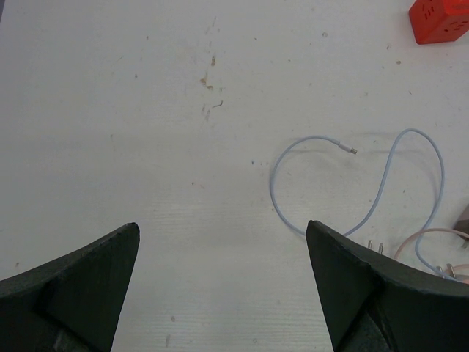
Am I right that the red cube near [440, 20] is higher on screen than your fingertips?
Yes.

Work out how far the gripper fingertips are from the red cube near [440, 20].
398 mm, roughly.

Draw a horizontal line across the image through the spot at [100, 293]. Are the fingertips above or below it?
In the image, the fingertips are above the spot at [100, 293].

